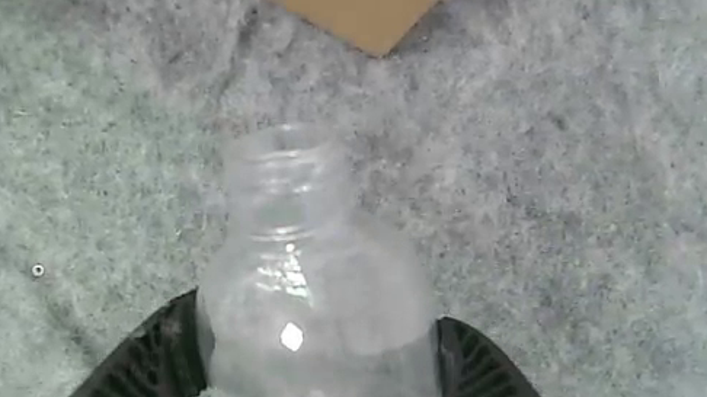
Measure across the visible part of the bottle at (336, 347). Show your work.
Real size ≈ 4.6 cm
Endpoints: (205, 356), (434, 341)
Size in pixels = sqrt((434 - 205)^2 + (356 - 341)^2) = 229 px
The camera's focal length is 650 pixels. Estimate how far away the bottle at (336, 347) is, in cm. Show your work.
Distance = focal length * real size / size in pixels = 650 * 4.6 / 229 = 13.1 cm
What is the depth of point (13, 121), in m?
0.163
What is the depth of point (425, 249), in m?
0.179
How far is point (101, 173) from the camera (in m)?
0.165
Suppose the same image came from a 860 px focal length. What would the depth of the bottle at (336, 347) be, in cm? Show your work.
Distance = focal length * real size / size in pixels = 860 * 4.6 / 229 = 17.3 cm
